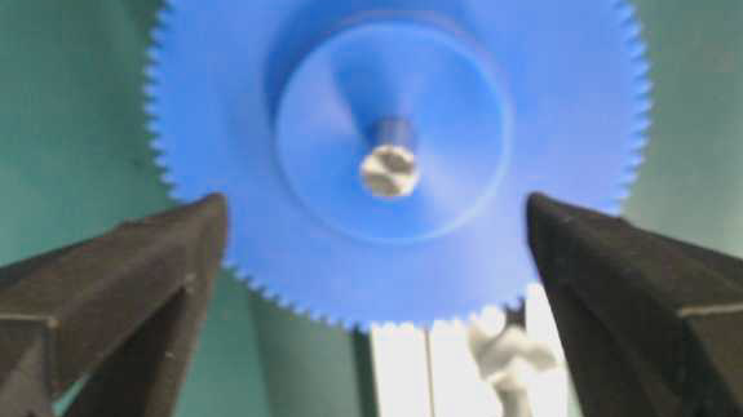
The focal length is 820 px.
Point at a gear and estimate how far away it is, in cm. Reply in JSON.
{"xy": [397, 52], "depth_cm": 17.9}
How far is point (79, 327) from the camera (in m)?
0.098
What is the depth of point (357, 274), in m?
0.213
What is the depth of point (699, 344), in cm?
9.3
